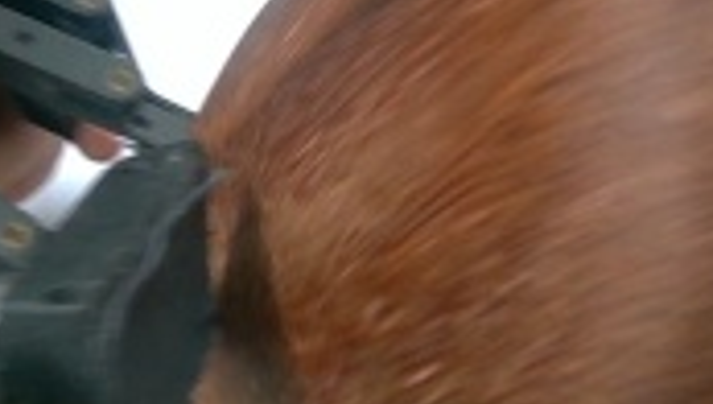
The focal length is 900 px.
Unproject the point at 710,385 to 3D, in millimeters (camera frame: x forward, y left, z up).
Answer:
(58, -23, -12)

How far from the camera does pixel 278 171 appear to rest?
0.368ft

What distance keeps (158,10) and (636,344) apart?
0.348 meters

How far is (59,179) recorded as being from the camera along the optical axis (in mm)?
331

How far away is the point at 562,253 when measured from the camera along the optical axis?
6.2 centimetres

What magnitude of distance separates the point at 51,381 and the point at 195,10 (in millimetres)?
316

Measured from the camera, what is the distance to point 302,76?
0.365 feet

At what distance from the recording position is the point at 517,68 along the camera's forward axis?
73mm

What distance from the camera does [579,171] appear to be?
6.0 centimetres

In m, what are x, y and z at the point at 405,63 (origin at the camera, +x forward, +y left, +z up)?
(0.077, -0.004, 0.012)

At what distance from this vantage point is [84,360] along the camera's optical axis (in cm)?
7.2

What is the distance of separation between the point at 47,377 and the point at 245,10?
305mm

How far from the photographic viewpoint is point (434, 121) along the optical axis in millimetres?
71

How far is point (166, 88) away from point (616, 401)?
0.306m

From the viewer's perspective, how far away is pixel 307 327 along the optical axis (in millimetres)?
104

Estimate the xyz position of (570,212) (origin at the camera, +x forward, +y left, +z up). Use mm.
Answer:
(61, -15, -1)
